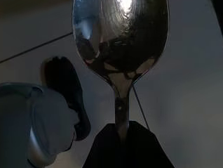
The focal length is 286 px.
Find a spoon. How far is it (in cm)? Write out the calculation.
Position in the image: (121, 3)
Edge pixels: (75, 38), (165, 38)
Apparent span = 165 − 75 = 90 px
True span ≈ 3.6 cm
Distance from the camera = focal length × true span / apparent span = 286 × 3.6 / 90 = 11.4 cm
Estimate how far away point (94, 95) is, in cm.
63.9
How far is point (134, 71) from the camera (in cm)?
11.0
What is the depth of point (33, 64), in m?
0.64
